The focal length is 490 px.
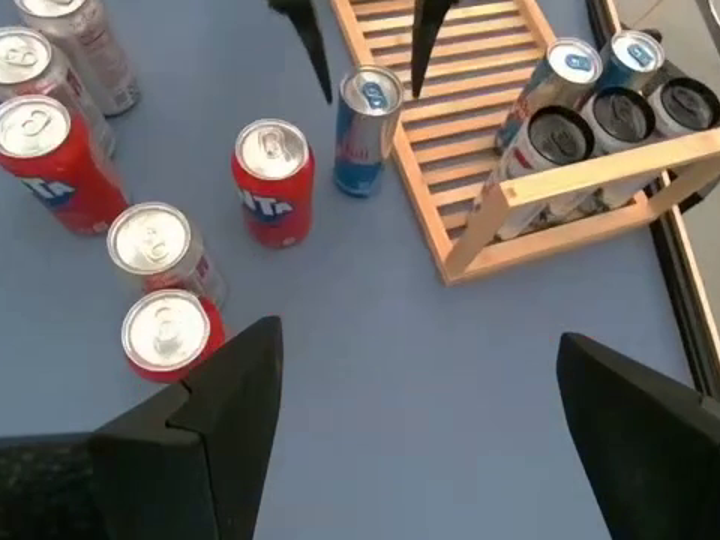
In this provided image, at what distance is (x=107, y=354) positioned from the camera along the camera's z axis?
42.3cm

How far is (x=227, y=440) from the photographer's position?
0.06 metres

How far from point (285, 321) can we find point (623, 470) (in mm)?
380

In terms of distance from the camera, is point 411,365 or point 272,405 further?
point 411,365

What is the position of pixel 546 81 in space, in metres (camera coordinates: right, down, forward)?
(0.164, -0.165, 0.422)

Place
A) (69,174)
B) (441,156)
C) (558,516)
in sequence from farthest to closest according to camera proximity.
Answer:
(441,156) → (558,516) → (69,174)

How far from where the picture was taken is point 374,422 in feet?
1.39

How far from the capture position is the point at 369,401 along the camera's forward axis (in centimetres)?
43.1

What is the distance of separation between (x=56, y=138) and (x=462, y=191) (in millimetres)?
359

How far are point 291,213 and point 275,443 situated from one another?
191 millimetres

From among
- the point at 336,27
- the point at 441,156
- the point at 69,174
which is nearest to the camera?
the point at 69,174

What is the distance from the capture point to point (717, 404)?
79 mm

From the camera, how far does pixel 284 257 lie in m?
0.47

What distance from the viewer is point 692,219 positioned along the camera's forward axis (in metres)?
1.54

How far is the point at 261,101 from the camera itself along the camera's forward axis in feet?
1.75

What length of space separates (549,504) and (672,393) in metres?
0.39

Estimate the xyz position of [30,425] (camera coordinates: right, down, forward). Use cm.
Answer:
(-25.8, 12.2, 39.7)

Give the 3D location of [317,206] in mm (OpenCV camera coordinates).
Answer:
(-42, -64, 494)

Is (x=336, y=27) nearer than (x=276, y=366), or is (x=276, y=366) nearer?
(x=276, y=366)

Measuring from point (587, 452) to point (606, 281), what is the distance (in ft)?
1.49

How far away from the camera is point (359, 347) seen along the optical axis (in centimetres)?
44.7

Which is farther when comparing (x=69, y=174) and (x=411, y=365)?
(x=411, y=365)

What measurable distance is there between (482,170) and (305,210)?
0.21 m
